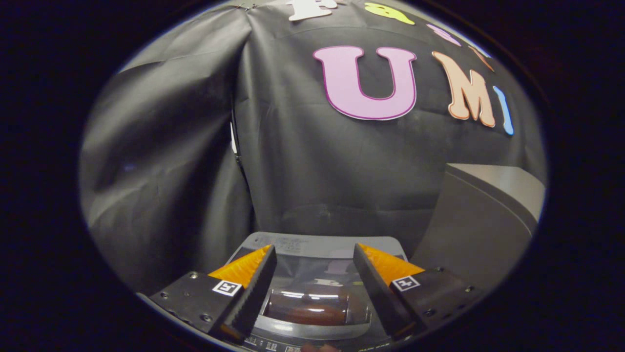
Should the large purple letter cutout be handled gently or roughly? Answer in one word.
Gently
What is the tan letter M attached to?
The tan letter M is on the black cloth backdrop.
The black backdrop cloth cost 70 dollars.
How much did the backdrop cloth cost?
The backdrop cloth cost 70 dollars.
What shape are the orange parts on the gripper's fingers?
They are roughly triangular, like wedges.
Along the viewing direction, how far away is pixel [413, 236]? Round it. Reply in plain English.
Close to 34 centimetres.
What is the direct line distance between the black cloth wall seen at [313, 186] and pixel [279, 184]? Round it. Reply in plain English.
About 7 centimetres apart.
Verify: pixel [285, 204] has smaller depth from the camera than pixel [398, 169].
No.
